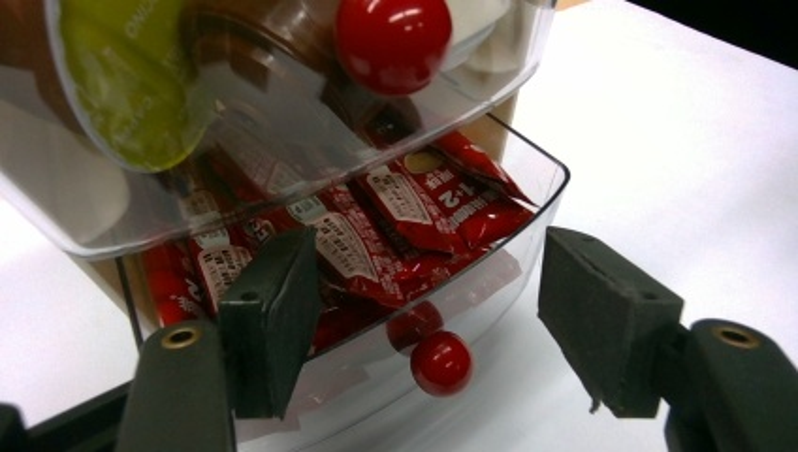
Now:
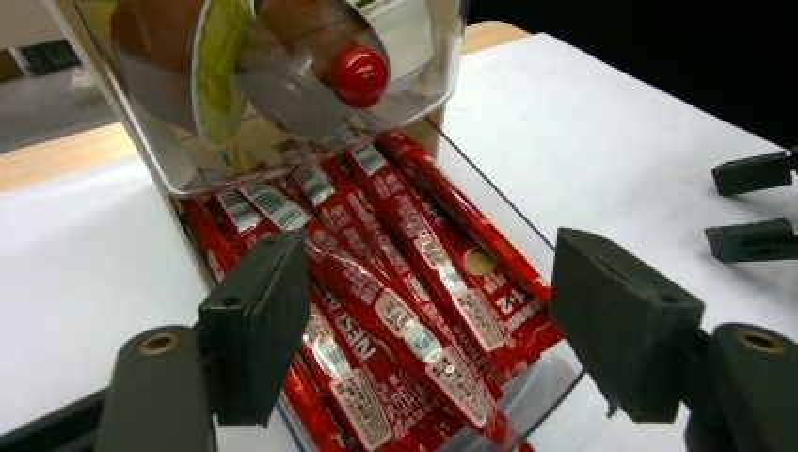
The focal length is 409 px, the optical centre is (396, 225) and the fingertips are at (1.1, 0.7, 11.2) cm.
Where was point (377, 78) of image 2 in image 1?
[430, 32]
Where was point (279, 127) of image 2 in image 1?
[253, 133]
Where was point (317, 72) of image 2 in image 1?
[315, 29]
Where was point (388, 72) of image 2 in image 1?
[450, 22]
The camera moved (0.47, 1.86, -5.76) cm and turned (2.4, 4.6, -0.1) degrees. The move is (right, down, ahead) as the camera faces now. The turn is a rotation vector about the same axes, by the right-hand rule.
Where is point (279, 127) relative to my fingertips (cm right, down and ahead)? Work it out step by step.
In image 1: (253, 133)
Lens distortion: small
With the camera's turn undone = (253, 133) rotated by (-2.4, -4.6, 0.1) degrees = (217, 148)
Shift in x = 217 - 279 = -62 px
Pixels from centre = 217 - 396 = -179 px
Depth = (focal length * move right - pixels from centre * move ahead) / shift = (409 * 0.47 - (-179) * (-5.76)) / (-62) = (192.23 - 1031.04) / (-62) = -838.81 / (-62) = 13.5 cm
Right of the camera = (x - centre x) * depth / focal length = (279 - 396) * 13.5 / 409 = -3.9 cm
Down from the camera = (y - centre y) * depth / focal length = (127 - 225) * 13.5 / 409 = -3.2 cm
From the fingertips = (right, down, depth) - fingertips = (-3.9, -3.2, 13.5) - (1.1, 0.7, 11.2) = (-5.0, -3.9, 2.3) cm
Between the fingers? no
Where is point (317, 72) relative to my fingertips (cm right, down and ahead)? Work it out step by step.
In image 1: (315, 29)
Lens distortion: small
With the camera's turn undone = (315, 29) rotated by (-2.4, -4.6, 0.1) degrees = (282, 46)
Shift in x = 282 - 317 = -35 px
Pixels from centre = 282 - 396 = -114 px
Depth = (focal length * move right - pixels from centre * move ahead) / shift = (409 * 0.47 - (-114) * (-5.76)) / (-35) = (192.23 - 656.64) / (-35) = -464.41 / (-35) = 13.3 cm
Right of the camera = (x - centre x) * depth / focal length = (317 - 396) * 13.3 / 409 = -2.6 cm
Down from the camera = (y - centre y) * depth / focal length = (72 - 225) * 13.3 / 409 = -5.0 cm
From the fingertips = (right, down, depth) - fingertips = (-2.6, -5.0, 13.3) - (1.1, 0.7, 11.2) = (-3.7, -5.7, 2.1) cm
Between the fingers? no
